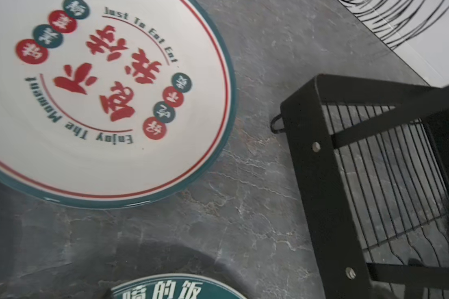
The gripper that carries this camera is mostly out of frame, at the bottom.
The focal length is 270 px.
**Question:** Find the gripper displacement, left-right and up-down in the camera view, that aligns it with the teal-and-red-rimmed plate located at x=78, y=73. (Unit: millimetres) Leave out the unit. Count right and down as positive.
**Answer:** -126, -39

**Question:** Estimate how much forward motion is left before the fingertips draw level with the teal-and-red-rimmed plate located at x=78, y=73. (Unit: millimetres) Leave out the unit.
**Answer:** 142

